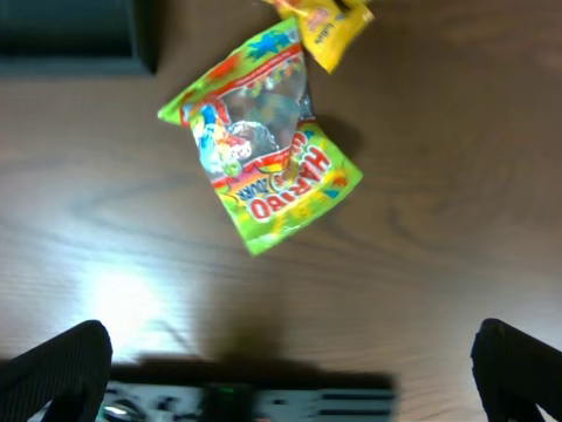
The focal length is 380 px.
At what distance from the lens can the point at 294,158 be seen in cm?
34.4

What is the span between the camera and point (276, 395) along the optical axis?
394 mm

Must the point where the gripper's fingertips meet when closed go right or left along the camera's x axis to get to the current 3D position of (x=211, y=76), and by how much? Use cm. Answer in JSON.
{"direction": "left", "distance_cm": 6.1}

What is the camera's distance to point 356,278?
419 mm

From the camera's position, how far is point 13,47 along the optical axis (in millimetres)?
315

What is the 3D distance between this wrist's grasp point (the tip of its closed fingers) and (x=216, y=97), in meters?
0.272

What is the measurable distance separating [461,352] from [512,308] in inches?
3.29

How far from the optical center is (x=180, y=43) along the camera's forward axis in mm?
340

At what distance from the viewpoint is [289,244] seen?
0.396 meters

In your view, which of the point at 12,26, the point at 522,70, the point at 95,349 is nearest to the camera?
the point at 95,349

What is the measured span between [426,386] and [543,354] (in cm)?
45.7

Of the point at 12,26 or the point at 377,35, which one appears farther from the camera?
the point at 377,35

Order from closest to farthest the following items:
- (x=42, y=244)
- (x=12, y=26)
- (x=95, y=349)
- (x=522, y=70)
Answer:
(x=95, y=349) < (x=12, y=26) < (x=42, y=244) < (x=522, y=70)

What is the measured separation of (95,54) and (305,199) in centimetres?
22.4

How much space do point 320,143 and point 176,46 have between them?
156mm

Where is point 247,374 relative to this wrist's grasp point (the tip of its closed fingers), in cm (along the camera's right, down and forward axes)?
(-3.7, 14.4, 32.1)

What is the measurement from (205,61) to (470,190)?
315 mm

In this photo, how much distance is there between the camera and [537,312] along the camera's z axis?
47.8 centimetres

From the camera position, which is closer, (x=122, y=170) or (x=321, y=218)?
(x=122, y=170)

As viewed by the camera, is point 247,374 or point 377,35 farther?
point 247,374

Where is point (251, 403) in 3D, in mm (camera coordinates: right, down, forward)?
(-30, 195, 383)

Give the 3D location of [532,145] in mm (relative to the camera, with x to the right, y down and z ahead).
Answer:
(289, -75, 429)

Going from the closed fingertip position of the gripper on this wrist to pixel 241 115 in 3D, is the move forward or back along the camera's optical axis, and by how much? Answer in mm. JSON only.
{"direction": "forward", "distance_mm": 232}

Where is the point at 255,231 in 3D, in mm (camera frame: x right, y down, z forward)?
(-25, 20, 375)

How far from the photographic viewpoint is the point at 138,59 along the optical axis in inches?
10.78

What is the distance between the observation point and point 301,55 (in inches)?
13.02

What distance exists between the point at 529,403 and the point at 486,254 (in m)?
0.414
